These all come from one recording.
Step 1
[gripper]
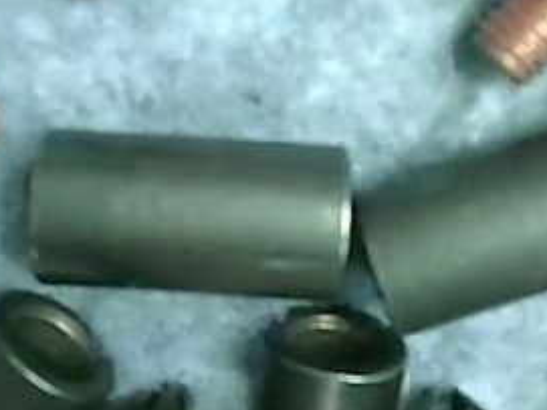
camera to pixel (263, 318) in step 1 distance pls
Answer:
115 mm
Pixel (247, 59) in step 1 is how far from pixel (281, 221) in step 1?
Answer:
20 mm
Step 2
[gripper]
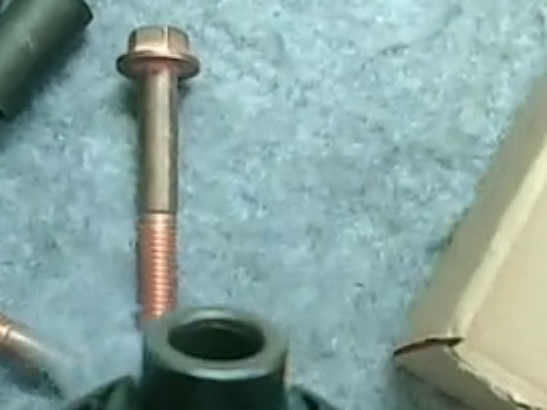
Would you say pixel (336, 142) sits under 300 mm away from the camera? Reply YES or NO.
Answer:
YES
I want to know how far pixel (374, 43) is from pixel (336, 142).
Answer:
29 mm
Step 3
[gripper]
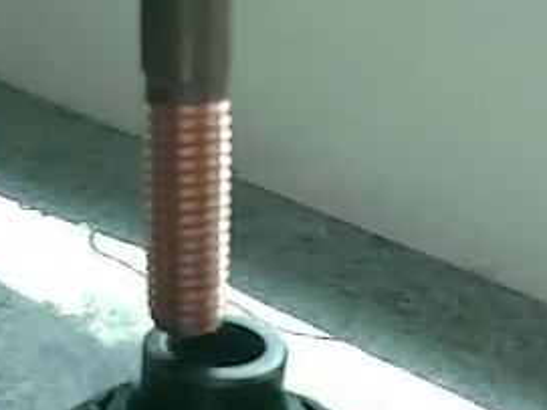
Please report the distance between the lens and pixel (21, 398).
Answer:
350 mm
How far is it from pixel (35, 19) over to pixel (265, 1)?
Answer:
203 mm
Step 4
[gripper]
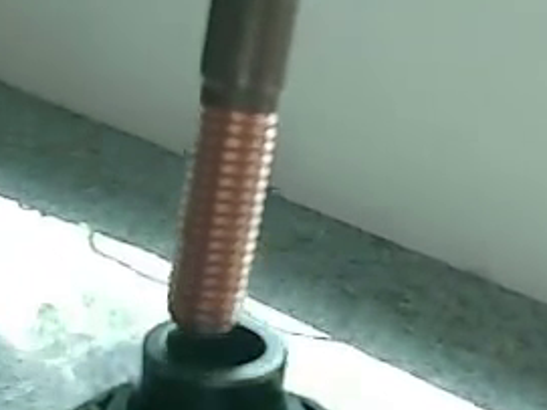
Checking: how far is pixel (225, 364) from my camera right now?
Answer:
115 mm
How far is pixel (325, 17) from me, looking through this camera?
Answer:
525 mm
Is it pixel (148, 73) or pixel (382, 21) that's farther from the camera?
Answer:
Pixel (148, 73)
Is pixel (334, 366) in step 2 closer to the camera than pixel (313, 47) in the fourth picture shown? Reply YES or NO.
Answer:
YES
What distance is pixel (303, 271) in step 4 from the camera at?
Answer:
482 mm
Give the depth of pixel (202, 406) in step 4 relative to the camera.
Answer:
111 mm
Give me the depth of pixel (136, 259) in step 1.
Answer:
97 mm
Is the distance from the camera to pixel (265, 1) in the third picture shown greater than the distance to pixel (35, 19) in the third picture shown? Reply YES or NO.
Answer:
NO
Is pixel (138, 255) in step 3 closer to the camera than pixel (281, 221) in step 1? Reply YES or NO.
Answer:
NO
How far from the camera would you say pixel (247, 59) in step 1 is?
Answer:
103 mm
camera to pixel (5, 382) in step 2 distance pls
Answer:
211 mm
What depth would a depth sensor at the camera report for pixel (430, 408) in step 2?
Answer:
218 mm
